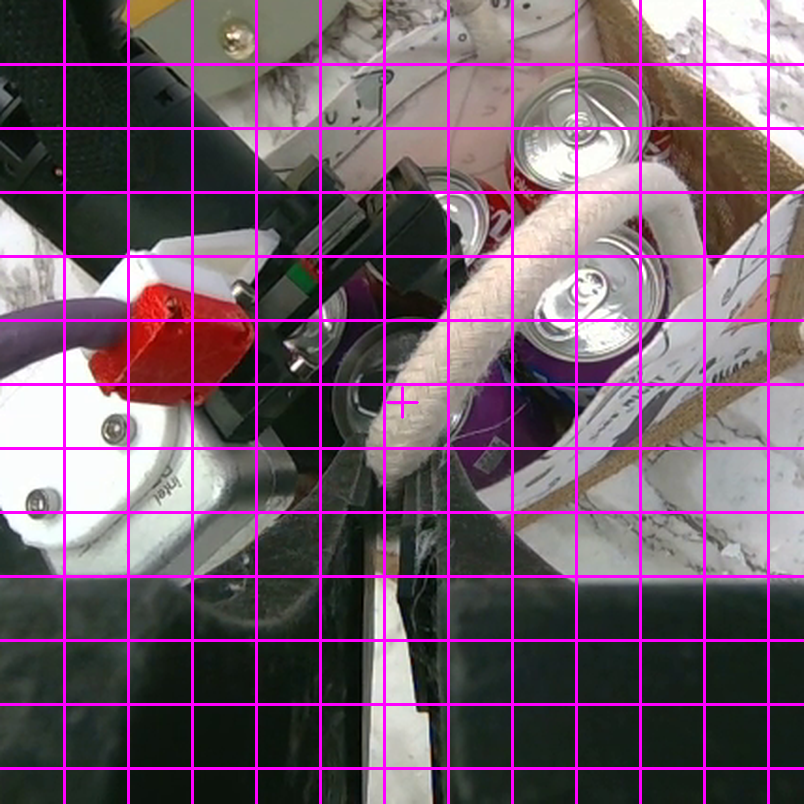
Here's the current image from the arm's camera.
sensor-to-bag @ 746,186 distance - 0.239 m
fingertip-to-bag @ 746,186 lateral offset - right: 0.111 m
